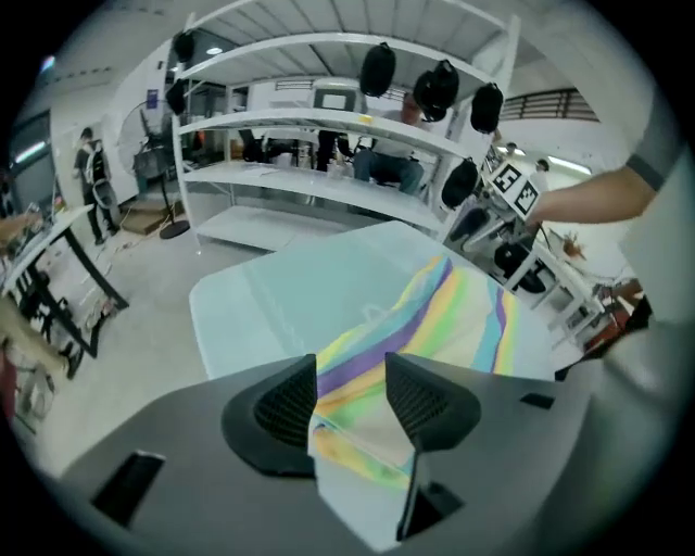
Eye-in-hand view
more distant: the spot at pixel column 268, row 349 or the spot at pixel column 344, row 229:
the spot at pixel column 344, row 229
3D dist the spot at pixel column 344, row 229 to the spot at pixel column 357, row 295:
51.7 inches
depth to the spot at pixel column 207, row 179:
32.5 inches
the spot at pixel column 248, row 336 observed depth:
7.2 inches
the spot at pixel column 248, row 336 → the spot at pixel column 438, row 214 length:
45.2 inches
